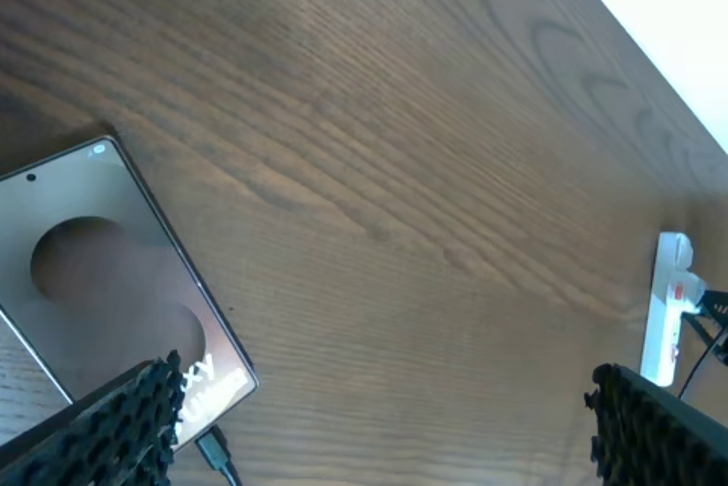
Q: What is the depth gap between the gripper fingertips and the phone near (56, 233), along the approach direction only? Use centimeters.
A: Approx. 12.8 cm.
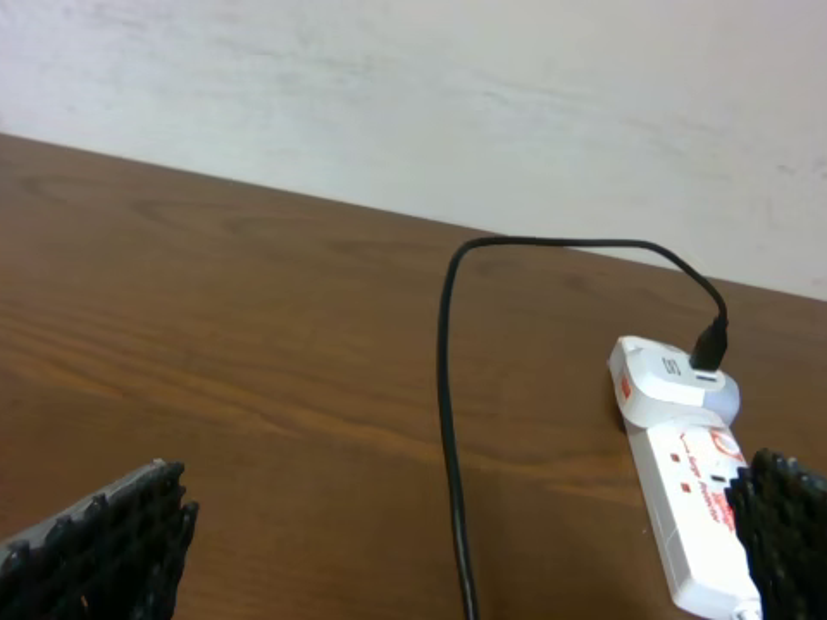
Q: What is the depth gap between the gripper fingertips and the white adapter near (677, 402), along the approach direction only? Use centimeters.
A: Approx. 20.8 cm.
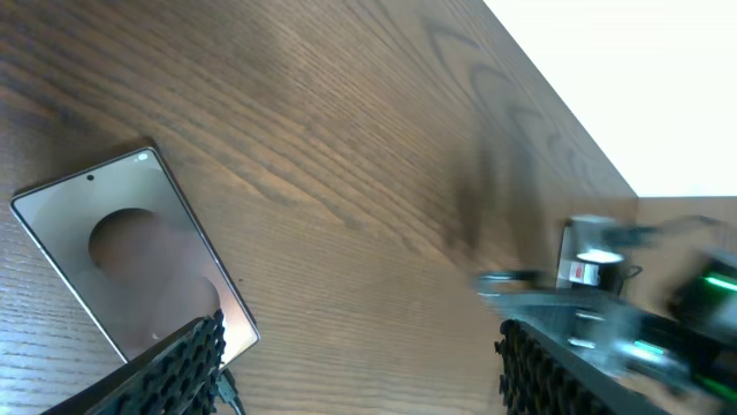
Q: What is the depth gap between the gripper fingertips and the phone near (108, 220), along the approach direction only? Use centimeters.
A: Approx. 12.8 cm.
